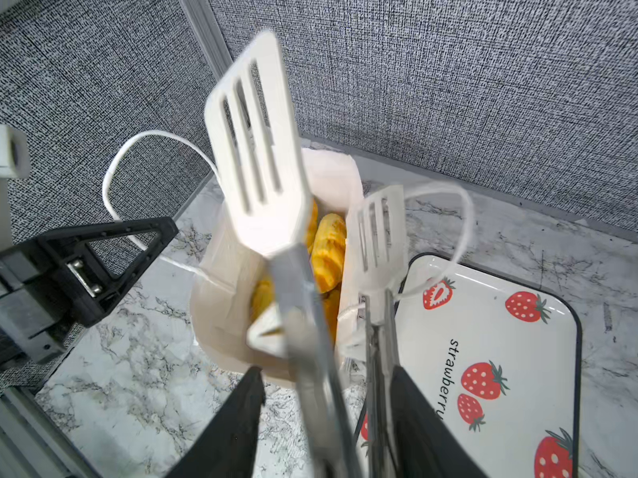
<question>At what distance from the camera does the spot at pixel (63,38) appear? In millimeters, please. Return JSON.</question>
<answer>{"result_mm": 423}</answer>
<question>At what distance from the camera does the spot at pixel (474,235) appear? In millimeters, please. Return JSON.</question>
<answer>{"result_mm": 506}</answer>
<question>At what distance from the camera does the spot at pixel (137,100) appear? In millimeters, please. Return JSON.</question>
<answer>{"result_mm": 545}</answer>
